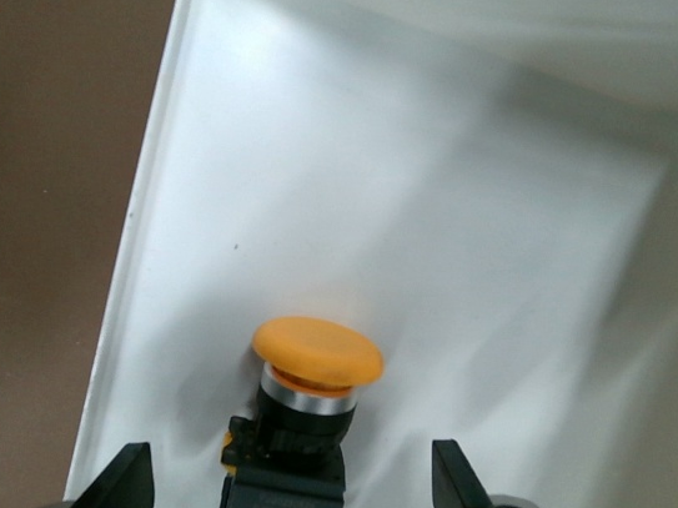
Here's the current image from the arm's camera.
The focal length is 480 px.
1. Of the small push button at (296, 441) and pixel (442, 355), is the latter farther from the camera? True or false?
True
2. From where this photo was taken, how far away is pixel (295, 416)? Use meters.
~0.189 m
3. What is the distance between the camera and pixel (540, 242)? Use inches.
~9.0 in
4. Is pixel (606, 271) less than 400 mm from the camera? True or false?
True
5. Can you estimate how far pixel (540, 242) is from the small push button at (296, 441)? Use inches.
~5.6 in
